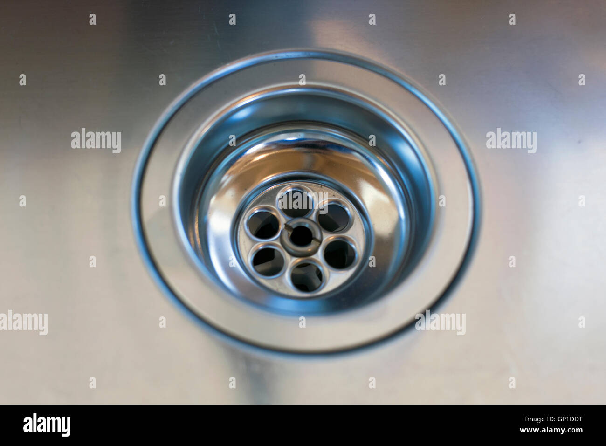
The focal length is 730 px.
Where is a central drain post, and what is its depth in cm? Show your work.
Location: (301, 237)
Opposite edges: (280, 235), (321, 238)
Apparent size = sqrt((321 - 280)^2 + (238 - 235)^2) = 41 px
Actual size ≈ 1.5 cm
Depth = focal length * actual size / apparent size = 730 * 1.5 / 41 = 26.7 cm
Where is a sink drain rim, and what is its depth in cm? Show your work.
Location: (266, 60)
Opposite edges: (133, 186), (470, 161)
Apparent size = sqrt((470 - 133)^2 + (186 - 161)^2) = 338 px
Actual size ≈ 11.3 cm
Depth = focal length * actual size / apparent size = 730 * 11.3 / 338 = 24.4 cm
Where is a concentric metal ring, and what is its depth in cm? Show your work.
Location: (402, 161)
Opposite edges: (133, 189), (475, 199)
Apparent size = sqrt((475 - 133)^2 + (199 - 189)^2) = 342 px
Actual size ≈ 11.1 cm
Depth = focal length * actual size / apparent size = 730 * 11.1 / 342 = 23.7 cm
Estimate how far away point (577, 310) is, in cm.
22.9
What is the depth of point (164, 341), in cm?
21.7
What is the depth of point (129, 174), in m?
0.237
